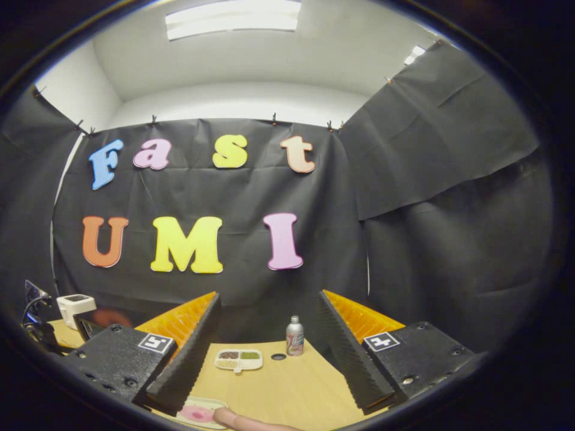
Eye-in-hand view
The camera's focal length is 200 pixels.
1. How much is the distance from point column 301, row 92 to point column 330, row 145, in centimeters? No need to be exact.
Somewhere around 92 cm.
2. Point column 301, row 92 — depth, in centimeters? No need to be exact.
Approximately 155 cm.
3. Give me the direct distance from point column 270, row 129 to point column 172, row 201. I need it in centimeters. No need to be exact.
They're about 82 cm apart.
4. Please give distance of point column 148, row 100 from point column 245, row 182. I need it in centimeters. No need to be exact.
About 155 cm.
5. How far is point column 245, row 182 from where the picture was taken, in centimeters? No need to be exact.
Around 100 cm.
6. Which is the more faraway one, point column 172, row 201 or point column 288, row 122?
Point column 288, row 122 is more distant.
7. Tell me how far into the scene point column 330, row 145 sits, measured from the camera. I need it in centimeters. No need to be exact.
I'd estimate 122 cm.
